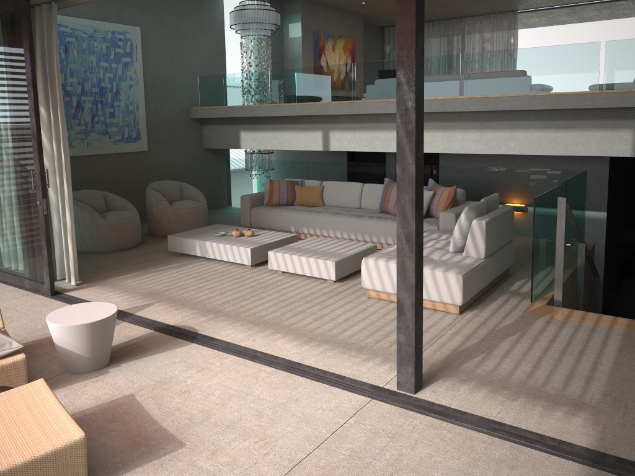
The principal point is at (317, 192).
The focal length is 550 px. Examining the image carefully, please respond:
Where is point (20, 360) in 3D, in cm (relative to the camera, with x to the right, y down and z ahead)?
(-186, 106, 343)

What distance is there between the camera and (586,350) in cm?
400

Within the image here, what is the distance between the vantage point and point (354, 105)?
8107mm

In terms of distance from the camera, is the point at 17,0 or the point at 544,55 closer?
the point at 17,0

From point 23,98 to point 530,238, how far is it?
6.46 meters

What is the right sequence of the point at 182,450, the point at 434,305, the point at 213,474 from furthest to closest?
the point at 434,305 → the point at 182,450 → the point at 213,474

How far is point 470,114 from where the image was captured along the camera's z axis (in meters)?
7.42

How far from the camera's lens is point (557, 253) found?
4951 mm

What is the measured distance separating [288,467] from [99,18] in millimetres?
7759

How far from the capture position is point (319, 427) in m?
3.11

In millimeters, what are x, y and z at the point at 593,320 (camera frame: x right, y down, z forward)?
(2310, 1072, 4582)

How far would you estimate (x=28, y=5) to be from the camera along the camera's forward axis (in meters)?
5.16

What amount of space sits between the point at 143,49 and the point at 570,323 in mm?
7699

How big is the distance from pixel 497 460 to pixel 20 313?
4349 mm

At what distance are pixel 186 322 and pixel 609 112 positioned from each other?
5319mm

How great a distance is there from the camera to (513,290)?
5.40 m

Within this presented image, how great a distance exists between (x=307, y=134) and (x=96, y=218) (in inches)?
139

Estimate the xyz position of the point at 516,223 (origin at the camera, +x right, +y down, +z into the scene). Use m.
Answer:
(2.82, 0.44, 7.75)

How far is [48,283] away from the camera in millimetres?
5509

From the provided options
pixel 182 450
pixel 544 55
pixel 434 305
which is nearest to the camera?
pixel 182 450

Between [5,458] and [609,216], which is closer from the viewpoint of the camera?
[5,458]

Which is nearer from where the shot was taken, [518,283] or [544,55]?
[518,283]

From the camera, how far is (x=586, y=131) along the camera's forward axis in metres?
6.63
